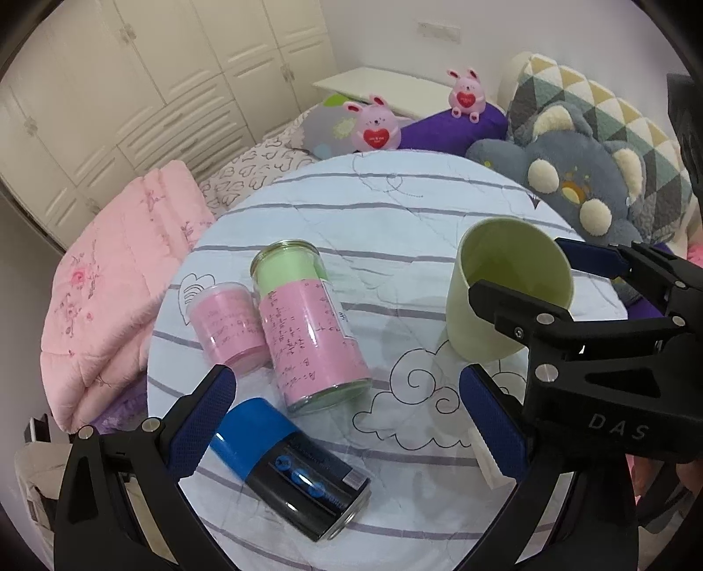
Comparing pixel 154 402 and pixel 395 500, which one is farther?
pixel 154 402

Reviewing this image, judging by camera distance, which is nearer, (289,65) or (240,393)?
(240,393)

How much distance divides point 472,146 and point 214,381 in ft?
2.58

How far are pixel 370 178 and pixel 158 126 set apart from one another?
1641 millimetres

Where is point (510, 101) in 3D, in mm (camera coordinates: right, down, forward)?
(522, -594, 580)

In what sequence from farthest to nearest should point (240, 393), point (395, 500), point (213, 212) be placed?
point (213, 212)
point (240, 393)
point (395, 500)

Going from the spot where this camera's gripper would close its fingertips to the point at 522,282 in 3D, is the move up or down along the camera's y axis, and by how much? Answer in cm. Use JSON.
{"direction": "up", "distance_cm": 4.0}

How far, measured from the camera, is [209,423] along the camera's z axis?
81 millimetres

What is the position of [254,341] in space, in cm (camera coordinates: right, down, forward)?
(-7.3, 4.1, 20.5)

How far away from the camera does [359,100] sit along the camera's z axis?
3.381 ft

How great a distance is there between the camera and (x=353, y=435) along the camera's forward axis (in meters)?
0.19

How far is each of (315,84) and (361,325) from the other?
1576 mm

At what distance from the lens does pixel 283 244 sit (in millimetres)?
223

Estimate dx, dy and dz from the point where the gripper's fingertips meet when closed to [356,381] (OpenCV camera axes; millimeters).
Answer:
(7, 24, 34)

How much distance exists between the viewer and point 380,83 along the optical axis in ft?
3.52

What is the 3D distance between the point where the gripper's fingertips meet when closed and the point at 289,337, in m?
0.06

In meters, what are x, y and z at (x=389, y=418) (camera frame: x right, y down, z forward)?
(0.034, 0.102, 0.195)

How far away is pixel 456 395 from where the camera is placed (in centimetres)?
19.2

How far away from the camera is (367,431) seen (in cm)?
19.2

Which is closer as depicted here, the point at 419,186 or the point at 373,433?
the point at 373,433

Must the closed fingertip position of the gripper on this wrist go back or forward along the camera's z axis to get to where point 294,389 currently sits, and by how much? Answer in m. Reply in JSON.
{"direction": "forward", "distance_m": 0.035}

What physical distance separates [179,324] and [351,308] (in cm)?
20.5

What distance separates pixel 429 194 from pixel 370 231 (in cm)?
8.9

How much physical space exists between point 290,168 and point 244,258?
3.053 feet

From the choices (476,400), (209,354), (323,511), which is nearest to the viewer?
(476,400)

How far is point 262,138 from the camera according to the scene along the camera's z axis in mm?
1620

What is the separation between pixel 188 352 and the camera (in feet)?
0.84
